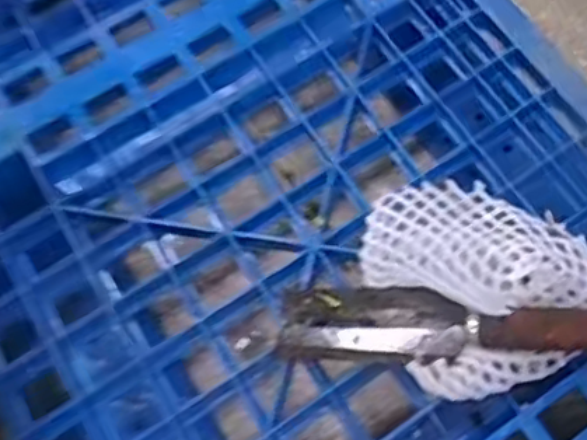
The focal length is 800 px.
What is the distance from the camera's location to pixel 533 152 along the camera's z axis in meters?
0.649

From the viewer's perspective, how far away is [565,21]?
2.759ft

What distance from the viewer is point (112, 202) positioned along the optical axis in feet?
2.350

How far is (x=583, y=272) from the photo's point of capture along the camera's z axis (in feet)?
1.772

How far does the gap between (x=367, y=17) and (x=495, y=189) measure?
0.676 ft

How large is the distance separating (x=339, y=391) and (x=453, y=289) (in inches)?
4.56

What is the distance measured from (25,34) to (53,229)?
0.199 meters

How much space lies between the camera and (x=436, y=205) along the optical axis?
596 mm

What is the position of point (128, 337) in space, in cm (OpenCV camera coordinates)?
(-12.4, 9.1, 68.2)

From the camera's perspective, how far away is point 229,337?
0.660m

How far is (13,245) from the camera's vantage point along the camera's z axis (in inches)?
28.44

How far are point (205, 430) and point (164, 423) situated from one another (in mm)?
126

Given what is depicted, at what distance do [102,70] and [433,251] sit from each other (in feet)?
1.214

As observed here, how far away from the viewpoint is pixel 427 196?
605mm

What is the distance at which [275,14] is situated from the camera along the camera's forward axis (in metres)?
0.748

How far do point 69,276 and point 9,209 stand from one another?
0.283 ft

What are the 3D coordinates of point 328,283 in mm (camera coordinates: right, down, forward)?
(30, 49, 642)

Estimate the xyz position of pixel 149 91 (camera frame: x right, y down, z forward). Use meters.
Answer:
(-0.121, -0.115, 0.748)
